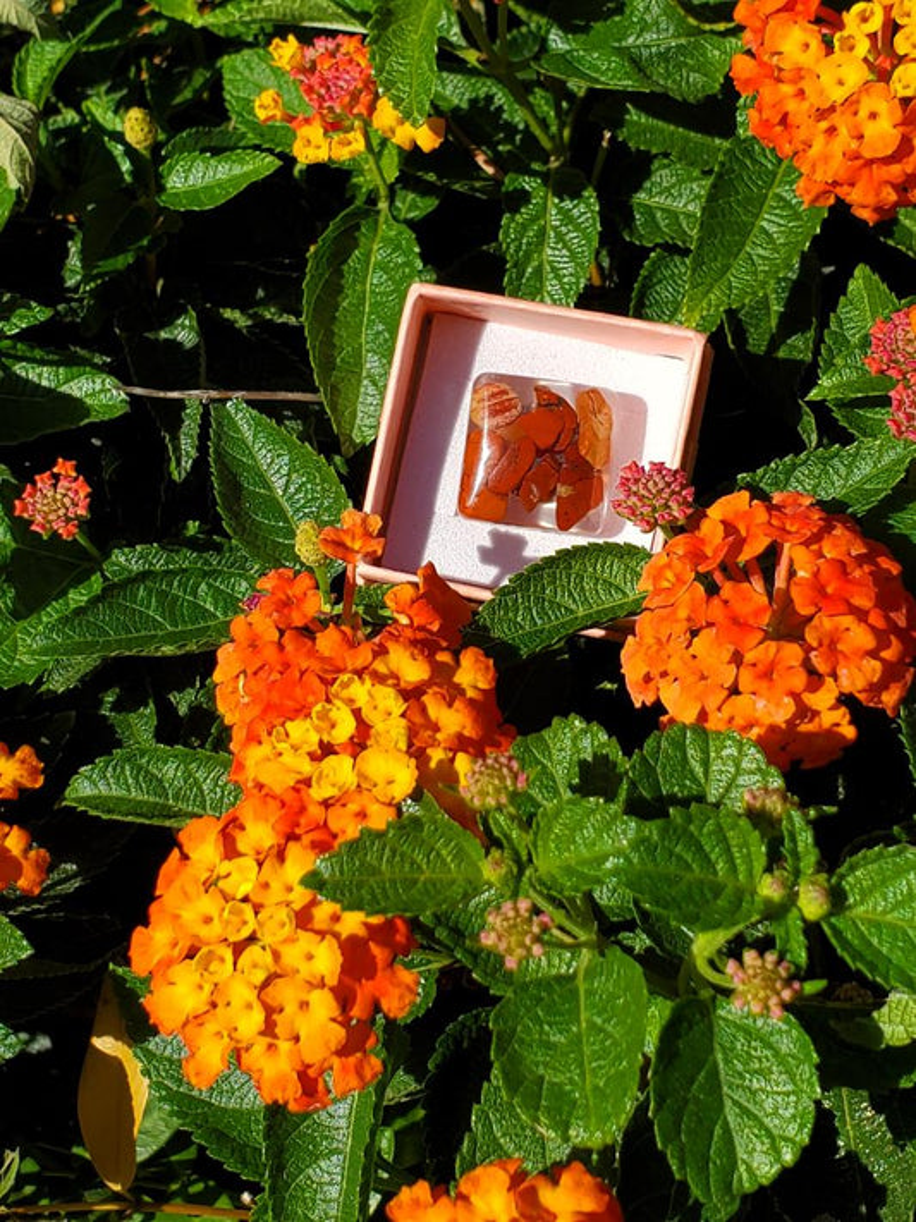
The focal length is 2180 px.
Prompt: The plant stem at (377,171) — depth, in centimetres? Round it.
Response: approximately 37 cm

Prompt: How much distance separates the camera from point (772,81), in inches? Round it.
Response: approximately 13 in

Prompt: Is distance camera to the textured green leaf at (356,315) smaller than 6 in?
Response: no

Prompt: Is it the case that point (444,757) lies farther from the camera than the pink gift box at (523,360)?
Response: no

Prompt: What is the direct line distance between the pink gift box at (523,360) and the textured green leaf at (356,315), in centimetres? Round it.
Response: approximately 3 cm

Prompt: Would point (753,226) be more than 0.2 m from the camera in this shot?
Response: yes

